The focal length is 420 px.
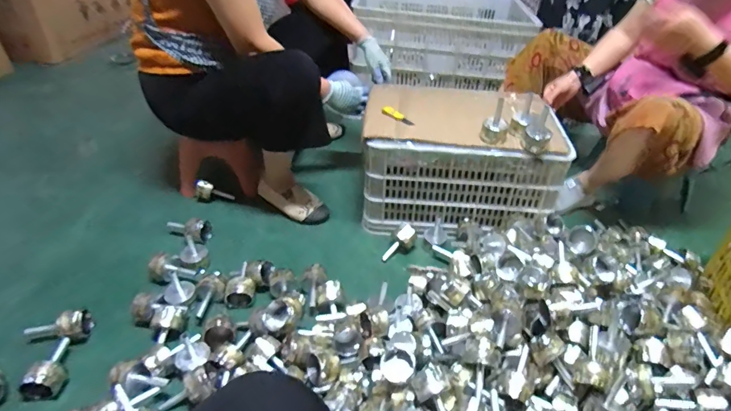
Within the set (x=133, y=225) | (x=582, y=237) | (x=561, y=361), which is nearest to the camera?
(x=561, y=361)

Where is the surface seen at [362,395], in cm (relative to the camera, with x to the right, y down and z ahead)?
(-0.4, 35.1, 78.6)

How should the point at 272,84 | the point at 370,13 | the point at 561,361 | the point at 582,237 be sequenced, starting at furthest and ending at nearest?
the point at 370,13 → the point at 272,84 → the point at 582,237 → the point at 561,361

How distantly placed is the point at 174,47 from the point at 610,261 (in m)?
1.117

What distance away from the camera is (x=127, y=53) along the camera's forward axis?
2163 mm

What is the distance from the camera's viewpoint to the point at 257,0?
3.382 ft

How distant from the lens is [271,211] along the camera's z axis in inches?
50.03

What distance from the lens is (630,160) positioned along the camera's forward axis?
1053 millimetres

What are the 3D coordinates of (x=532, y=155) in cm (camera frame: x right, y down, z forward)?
(40.5, -12.2, 99.8)

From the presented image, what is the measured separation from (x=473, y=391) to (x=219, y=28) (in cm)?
97.6

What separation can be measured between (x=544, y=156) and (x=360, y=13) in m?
0.888

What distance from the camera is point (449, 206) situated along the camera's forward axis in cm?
112.2

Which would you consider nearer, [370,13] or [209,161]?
[209,161]

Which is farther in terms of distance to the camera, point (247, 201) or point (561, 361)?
point (247, 201)

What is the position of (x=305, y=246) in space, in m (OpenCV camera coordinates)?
(-0.164, 0.115, 1.194)

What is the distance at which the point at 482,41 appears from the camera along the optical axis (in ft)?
4.978

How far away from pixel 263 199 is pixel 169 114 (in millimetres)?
329

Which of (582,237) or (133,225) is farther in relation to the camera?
(133,225)

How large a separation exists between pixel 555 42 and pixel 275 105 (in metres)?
0.911

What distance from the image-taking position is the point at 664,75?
1103 mm

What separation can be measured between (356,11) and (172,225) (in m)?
0.944

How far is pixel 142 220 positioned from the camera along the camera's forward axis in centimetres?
123.1

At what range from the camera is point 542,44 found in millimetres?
1334
